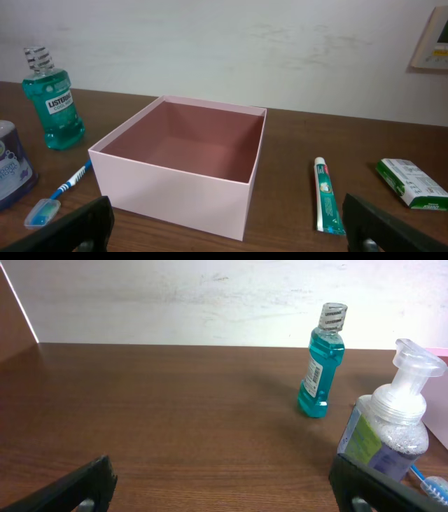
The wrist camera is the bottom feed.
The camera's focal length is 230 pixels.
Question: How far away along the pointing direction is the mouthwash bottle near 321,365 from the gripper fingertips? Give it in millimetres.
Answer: Roughly 238 millimeters.

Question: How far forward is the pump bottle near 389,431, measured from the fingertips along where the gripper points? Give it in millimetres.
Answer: Still 104 millimeters.

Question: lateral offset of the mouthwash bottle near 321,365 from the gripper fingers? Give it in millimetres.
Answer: 140 millimeters right.

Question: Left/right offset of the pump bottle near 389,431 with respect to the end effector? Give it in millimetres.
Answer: Maybe 158 millimeters right.

